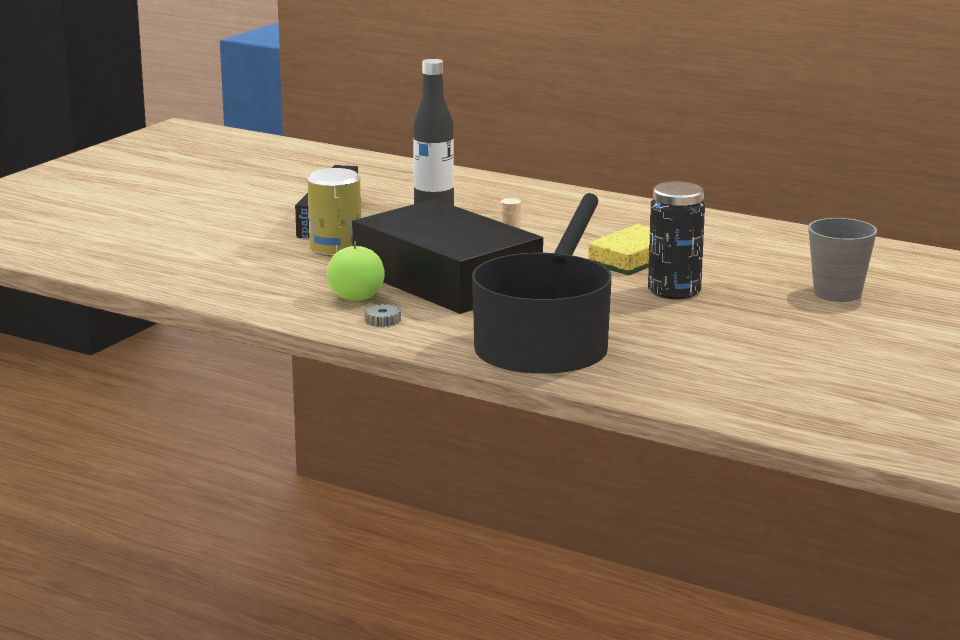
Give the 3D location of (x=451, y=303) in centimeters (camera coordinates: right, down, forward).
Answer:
(-3.7, -2.1, 240.3)

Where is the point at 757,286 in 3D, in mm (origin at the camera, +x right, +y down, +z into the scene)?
(374, -45, 2492)

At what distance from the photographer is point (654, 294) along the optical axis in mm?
2462

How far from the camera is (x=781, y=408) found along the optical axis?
211.6cm

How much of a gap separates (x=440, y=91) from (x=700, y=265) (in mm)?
520

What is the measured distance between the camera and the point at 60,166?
3.022 meters

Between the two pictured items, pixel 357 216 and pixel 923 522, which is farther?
pixel 923 522

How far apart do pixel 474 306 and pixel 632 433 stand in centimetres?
26.9

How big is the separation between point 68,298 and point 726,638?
1.386 metres

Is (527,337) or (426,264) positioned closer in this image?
(527,337)

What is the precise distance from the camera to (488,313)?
7.266ft

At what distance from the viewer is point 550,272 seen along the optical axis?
2337 millimetres

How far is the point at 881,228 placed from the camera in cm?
304.1

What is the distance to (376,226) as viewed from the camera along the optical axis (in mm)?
2500

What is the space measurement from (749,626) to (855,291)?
105.8 centimetres

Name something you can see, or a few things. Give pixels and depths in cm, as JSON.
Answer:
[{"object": "jar", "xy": [676, 240], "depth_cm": 241.0}, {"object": "cup", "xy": [840, 257], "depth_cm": 240.5}]

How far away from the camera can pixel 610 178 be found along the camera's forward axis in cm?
327.4

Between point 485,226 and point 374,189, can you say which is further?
point 374,189
